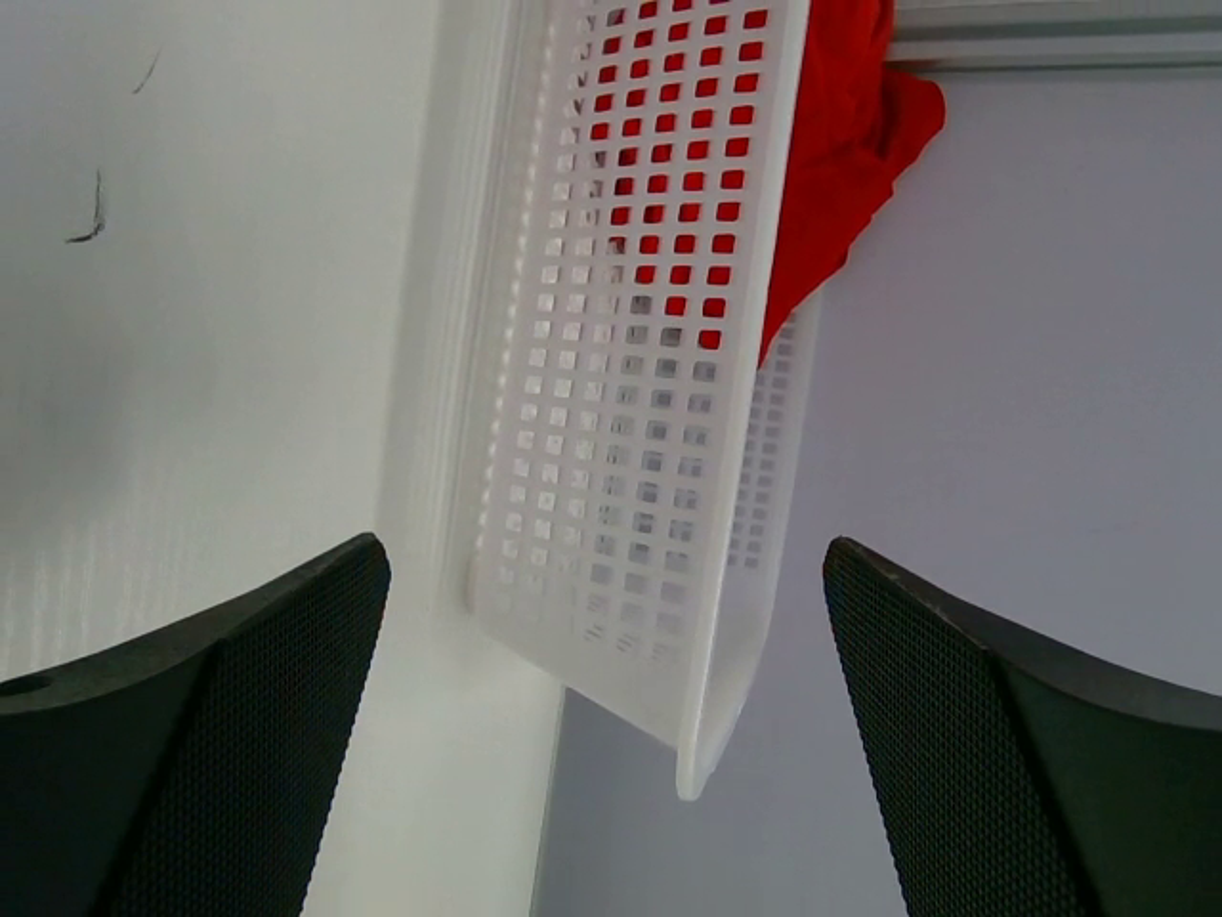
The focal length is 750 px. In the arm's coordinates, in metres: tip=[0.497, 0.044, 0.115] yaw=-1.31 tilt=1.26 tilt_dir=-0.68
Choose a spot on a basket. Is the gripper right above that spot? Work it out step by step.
Basket: at (642, 463)
Going straight down, the gripper lands at: (232, 488)
Gap right in the image ≈ 0.099 m
Gap up in the image ≈ -0.012 m (measured in the arm's xy plane; from this camera angle, the point appears above the landing spot)
Image right, in the arm's axes = (cos(yaw), sin(yaw)) = (cos(-1.31), sin(-1.31)) = (0.258, -0.966)
Image up, in the arm's axes = (-sin(yaw), cos(yaw)) = (0.966, 0.258)
Move = gap right × image right + gap up × image up = 0.099 × (0.258, -0.966) + (-0.012) × (0.966, 0.258) = (0.014, -0.099) m
Target = tip + move = (0.497, 0.044) + (0.014, -0.099) = (0.511, -0.055) m
Length of the move = √(0.014² + (-0.099)²) = 0.100 m
Lined up (within 0.02 m)? 0.100 ≥ 0.02, so no
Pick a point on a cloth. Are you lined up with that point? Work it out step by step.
Cloth: at (867, 115)
Going straight down, the gripper lands at: (232, 488)
Gap right in the image ≈ 0.349 m
Gap up in the image ≈ 0.130 m
Image right, in the arm's axes = (cos(yaw), sin(yaw)) = (cos(-1.31), sin(-1.31)) = (0.258, -0.966)
Image up, in the arm's axes = (-sin(yaw), cos(yaw)) = (0.966, 0.258)
Move = gap right × image right + gap up × image up = 0.349 × (0.258, -0.966) + 0.130 × (0.966, 0.258) = (0.216, -0.304) m
Target = tip + move = (0.497, 0.044) + (0.216, -0.304) = (0.713, -0.260) m
Length of the move = √(0.216² + (-0.304)²) = 0.373 m
Lined up (within 0.02 m)? 0.373 ≥ 0.02, so no
